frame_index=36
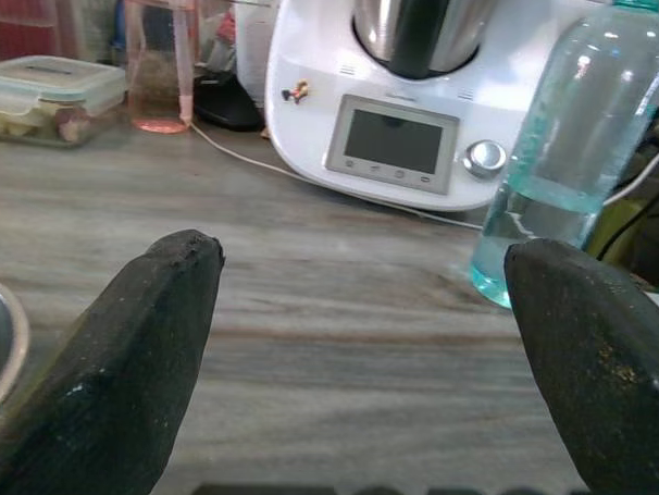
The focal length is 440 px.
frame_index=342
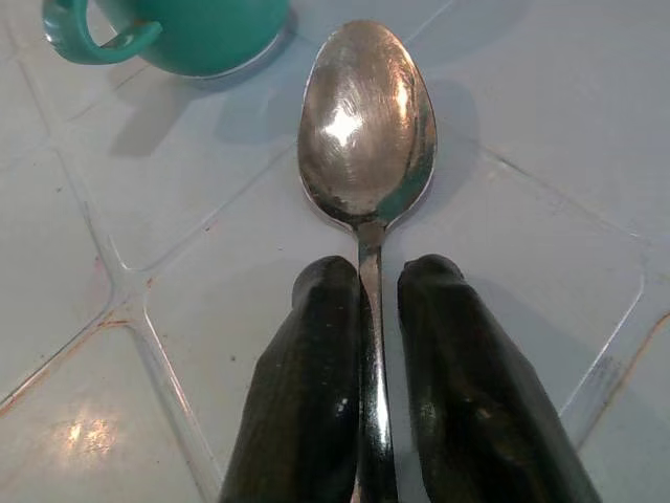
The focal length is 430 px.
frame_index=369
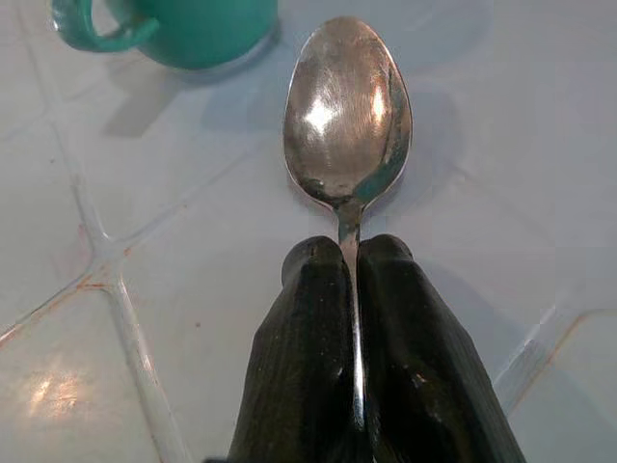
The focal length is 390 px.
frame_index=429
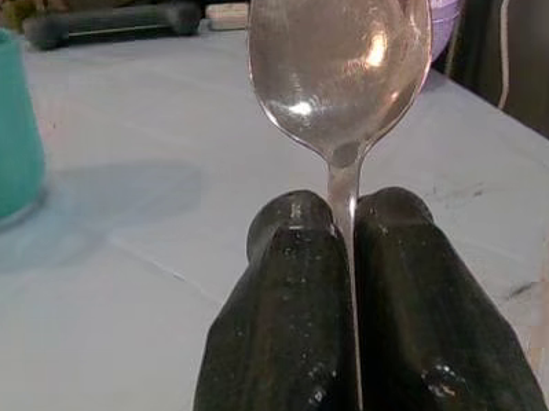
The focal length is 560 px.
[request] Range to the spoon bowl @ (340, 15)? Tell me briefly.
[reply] Maybe 11.2 cm.
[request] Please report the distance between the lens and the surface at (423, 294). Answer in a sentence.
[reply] I'd say 6.6 cm.
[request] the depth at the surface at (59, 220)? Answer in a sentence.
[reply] The camera is 30.4 cm from the surface at (59, 220).
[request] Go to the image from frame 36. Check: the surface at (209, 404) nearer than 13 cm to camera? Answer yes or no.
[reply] No.
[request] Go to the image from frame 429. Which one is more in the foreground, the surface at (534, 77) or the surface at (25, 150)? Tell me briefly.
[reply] The surface at (25, 150), I think.
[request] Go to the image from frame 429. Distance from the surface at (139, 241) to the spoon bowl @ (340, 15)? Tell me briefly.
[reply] Somewhere around 19.8 cm.
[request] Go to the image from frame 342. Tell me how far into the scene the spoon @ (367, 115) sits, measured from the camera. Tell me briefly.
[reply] Depth: 11.7 cm.
